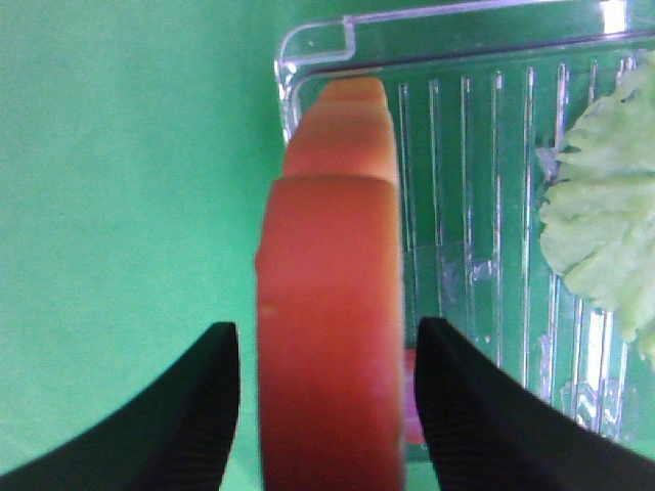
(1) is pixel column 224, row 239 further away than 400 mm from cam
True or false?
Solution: False
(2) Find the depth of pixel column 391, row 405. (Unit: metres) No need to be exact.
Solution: 0.06
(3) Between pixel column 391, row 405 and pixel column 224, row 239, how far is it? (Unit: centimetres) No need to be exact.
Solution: 15
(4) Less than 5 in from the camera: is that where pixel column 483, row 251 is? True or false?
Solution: False
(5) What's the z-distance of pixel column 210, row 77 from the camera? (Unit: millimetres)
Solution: 180
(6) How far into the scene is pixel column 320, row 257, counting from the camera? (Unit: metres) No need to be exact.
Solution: 0.06
